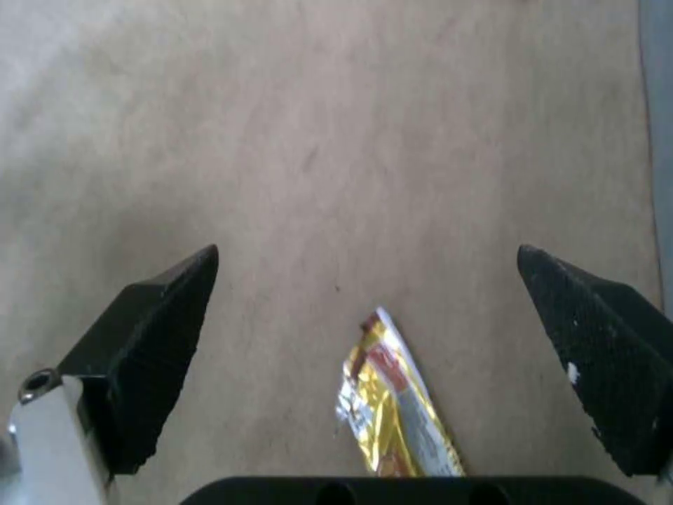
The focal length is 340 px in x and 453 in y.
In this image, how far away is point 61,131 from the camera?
1.363ft

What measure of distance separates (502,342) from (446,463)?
0.081 metres

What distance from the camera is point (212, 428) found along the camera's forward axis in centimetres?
26.8

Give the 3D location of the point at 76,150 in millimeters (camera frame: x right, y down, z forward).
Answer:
(-302, -91, 397)

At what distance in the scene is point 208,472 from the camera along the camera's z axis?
10.14 inches

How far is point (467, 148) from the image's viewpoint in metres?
0.318

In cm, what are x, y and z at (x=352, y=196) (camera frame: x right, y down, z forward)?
(1.7, -4.0, 31.9)

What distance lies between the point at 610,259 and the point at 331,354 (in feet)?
0.764

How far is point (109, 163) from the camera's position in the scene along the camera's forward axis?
1.245 feet

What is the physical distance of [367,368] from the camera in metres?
0.251

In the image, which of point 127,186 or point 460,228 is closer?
point 460,228

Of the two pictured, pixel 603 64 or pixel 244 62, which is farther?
pixel 244 62

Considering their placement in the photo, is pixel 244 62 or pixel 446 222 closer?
pixel 446 222

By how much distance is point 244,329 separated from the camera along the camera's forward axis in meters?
0.293

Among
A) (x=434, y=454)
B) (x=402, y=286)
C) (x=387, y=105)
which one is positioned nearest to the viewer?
(x=434, y=454)

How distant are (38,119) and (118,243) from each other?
0.222 m

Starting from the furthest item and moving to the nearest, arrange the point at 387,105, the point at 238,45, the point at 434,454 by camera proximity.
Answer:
the point at 238,45 > the point at 387,105 > the point at 434,454

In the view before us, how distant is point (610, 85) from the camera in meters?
0.319

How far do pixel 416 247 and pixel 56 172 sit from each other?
40.6cm

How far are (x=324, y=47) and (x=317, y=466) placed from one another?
328mm

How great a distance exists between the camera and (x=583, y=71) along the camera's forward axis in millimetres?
328

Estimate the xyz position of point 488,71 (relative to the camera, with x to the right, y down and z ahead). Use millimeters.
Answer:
(156, -138, 344)

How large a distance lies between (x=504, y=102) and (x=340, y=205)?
17.8cm
